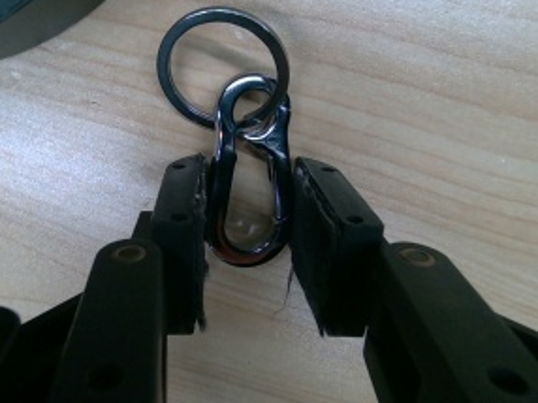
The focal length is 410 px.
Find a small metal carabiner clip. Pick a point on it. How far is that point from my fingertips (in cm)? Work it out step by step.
Where the fingertips would meet: at (247, 200), depth ≈ 11.2 cm
Small metal carabiner clip: at (264, 134), depth ≈ 8.4 cm
Forward = object depth - fingertip depth = 8.4 - 11.2 = -2.8 cm
Right of the fingertips ≈ 0.1 cm
Down from the fingertips ≈ -1.5 cm
Total distance = sqrt(forward^2 + right^2 + down^2) = sqrt((-2.8)^2 + 0.1^2 + (-1.5)^2) = 3.2 cm
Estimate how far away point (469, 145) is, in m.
0.104
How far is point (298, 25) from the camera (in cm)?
9.7
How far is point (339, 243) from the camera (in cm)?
7.1
